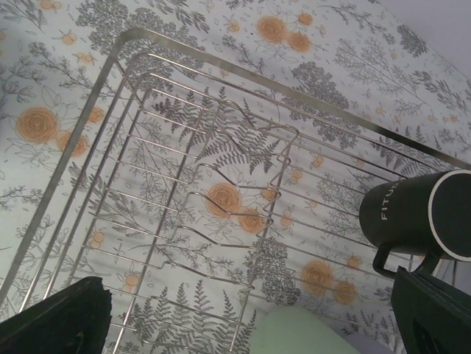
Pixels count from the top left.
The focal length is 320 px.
Of the two upright gridlines in a rule-of-thirds overlay, which one, right or left, is more distant from the black mug?
=> Left.
Were the photo reflected across its vertical midline, where would the black mug end up, right or left?
=> Left.
